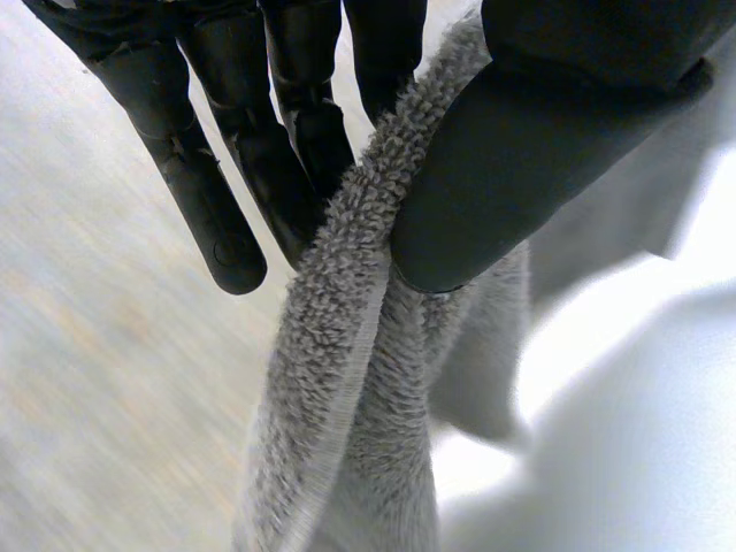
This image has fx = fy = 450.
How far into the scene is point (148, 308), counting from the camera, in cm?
57

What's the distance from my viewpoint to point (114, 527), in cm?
53

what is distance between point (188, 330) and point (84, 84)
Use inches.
14

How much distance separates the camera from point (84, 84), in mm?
575

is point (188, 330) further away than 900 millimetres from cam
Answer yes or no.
no

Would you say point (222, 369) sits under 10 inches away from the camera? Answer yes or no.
no

